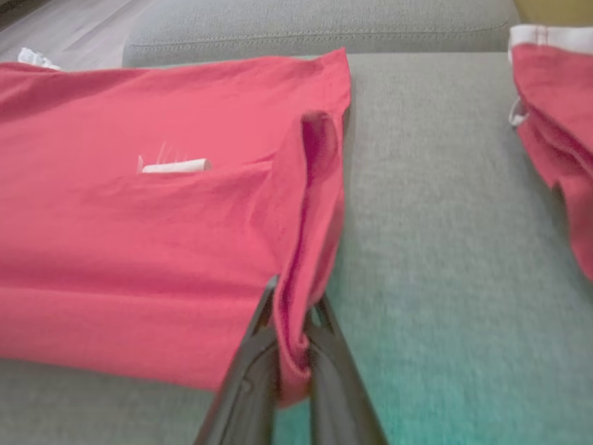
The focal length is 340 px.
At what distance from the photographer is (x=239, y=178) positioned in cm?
14.6

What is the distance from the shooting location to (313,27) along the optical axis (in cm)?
42.4

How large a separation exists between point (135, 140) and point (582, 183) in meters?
0.21

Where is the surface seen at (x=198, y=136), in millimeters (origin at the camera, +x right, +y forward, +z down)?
(-56, 196, -48)

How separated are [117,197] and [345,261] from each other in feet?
0.35

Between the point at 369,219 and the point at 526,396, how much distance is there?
0.271 feet

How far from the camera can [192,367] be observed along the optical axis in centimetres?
10.0

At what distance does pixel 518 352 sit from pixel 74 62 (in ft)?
5.75

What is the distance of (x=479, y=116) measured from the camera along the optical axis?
0.639ft

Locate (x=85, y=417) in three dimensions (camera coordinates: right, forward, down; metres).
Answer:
(-0.070, 0.102, 0.064)

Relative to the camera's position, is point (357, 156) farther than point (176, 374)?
Yes

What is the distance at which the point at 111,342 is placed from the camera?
10.6 centimetres

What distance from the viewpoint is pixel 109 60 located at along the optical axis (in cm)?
136.8

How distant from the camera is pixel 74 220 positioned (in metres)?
0.15

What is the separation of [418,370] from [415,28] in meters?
0.41

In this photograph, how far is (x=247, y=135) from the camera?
0.19m

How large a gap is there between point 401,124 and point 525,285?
0.11 metres

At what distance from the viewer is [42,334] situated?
11.0 cm

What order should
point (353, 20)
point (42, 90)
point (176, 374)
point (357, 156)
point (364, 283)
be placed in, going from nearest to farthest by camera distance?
point (176, 374) → point (364, 283) → point (357, 156) → point (42, 90) → point (353, 20)

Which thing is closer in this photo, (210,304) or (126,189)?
(210,304)

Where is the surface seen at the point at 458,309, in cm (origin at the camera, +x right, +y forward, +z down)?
(5.7, 11.6, 3.1)

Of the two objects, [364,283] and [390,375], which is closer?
[390,375]

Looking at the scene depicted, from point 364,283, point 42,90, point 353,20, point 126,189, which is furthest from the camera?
point 353,20
